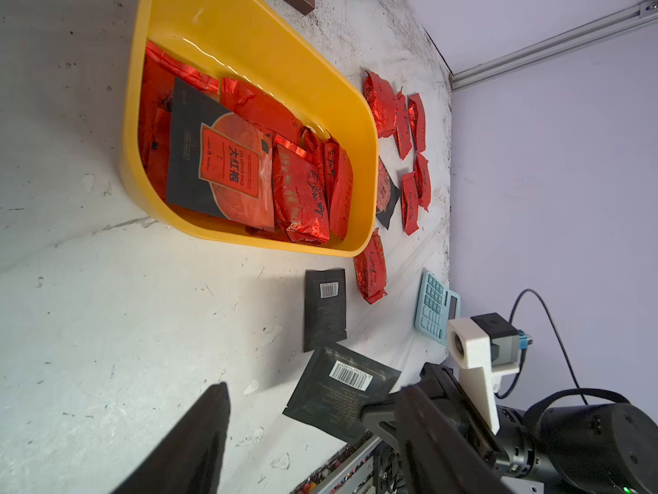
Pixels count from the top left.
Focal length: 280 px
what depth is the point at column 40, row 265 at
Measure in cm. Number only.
15.4
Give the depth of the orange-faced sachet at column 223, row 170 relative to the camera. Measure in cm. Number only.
18.7
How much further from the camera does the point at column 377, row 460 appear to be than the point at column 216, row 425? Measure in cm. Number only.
35.8
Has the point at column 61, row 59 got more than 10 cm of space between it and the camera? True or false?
True
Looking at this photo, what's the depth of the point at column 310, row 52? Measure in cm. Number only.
23.2
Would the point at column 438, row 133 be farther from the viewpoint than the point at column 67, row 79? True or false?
True
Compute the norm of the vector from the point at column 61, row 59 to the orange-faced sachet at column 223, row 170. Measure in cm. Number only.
11.0
